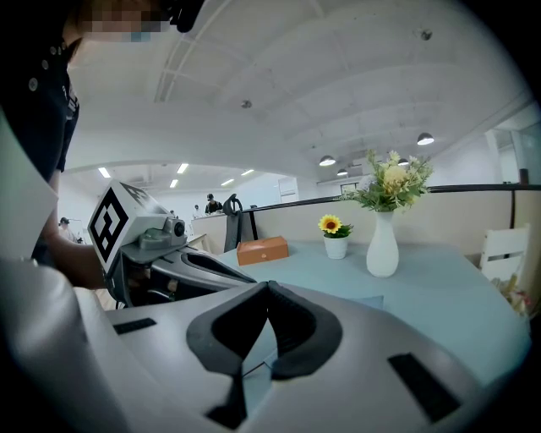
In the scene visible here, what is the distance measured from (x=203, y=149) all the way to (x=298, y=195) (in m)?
4.155

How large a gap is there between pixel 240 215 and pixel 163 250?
0.789 metres

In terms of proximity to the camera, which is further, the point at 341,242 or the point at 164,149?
the point at 164,149

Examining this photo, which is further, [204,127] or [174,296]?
[204,127]

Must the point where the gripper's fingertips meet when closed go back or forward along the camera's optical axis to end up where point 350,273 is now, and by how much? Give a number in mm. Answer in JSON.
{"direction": "forward", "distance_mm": 260}

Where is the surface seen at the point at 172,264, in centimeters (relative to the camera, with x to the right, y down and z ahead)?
(-8.7, 4.0, 9.3)

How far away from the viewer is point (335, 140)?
3.968m

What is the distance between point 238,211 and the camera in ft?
2.990

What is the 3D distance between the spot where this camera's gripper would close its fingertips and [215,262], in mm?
73

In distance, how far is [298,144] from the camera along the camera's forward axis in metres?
4.168

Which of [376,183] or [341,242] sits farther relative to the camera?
[341,242]

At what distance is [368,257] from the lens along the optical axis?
34.0cm

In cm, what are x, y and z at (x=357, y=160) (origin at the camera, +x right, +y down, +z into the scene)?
(400.8, -269.7, 484.9)

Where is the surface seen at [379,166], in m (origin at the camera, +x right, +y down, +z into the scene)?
(0.292, -0.142, 0.266)

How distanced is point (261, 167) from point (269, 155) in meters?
0.524

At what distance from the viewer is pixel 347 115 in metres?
2.783

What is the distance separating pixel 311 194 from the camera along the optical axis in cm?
577.8

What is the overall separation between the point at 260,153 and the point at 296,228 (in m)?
3.176

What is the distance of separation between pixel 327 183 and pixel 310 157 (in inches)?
66.10

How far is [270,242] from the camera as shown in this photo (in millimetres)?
648

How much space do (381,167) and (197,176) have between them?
19.078 feet

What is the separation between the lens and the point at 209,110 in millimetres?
2115

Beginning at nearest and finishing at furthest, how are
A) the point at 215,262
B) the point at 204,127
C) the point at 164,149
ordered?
the point at 215,262 → the point at 164,149 → the point at 204,127

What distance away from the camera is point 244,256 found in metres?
0.570

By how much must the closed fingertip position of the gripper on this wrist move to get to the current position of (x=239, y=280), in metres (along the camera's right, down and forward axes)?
(-0.023, 0.006, 0.009)

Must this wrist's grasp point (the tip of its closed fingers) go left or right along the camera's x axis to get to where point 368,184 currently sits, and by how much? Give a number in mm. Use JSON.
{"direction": "right", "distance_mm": 281}

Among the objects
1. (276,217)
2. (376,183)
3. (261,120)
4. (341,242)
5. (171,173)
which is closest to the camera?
(376,183)
